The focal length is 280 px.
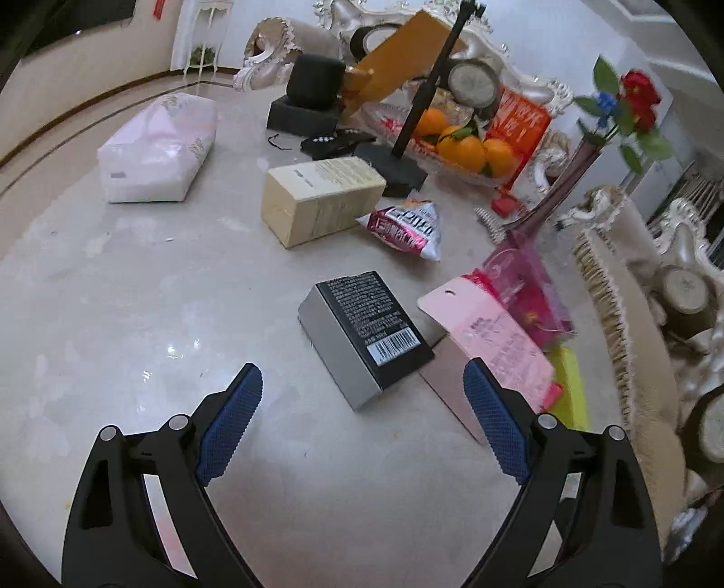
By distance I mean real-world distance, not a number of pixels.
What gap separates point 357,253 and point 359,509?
7.46 inches

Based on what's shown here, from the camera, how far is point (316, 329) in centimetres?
15.4

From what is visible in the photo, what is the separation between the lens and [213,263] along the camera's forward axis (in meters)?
0.177

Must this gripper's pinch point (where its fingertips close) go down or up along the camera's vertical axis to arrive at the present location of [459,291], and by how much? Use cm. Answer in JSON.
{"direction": "up", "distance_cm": 3.7}

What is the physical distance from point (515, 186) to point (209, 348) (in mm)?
722

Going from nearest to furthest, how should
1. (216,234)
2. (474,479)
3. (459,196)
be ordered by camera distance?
(474,479)
(216,234)
(459,196)

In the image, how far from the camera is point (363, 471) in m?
0.129

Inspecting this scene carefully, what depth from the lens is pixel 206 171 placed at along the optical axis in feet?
0.774

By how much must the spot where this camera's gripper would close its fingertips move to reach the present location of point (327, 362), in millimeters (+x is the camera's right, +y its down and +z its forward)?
(-19, 4, 24)

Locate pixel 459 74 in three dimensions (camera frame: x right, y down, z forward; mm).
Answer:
(523, -1173, 1073)

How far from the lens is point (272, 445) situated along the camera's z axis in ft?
0.404

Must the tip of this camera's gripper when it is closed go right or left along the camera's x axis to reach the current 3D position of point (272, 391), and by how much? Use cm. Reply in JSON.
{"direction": "left", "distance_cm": 4.9}

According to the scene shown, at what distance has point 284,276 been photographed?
0.628 ft

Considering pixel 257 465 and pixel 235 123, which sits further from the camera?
pixel 235 123

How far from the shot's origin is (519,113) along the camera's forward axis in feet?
1.284

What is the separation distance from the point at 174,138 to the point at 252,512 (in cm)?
26.2

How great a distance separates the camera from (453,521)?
120mm

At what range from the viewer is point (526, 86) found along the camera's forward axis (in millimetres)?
1137

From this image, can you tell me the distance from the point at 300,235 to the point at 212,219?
3.09 inches

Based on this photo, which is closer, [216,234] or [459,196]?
[216,234]

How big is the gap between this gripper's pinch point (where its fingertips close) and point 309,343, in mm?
49

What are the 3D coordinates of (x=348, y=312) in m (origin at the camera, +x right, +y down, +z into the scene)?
(-0.007, 0.009, 0.138)

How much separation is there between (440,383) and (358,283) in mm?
83

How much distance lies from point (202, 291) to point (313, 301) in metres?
0.080

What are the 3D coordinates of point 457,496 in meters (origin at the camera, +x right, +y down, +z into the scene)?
(0.059, 0.126, 0.131)

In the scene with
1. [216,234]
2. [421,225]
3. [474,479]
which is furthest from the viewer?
[421,225]
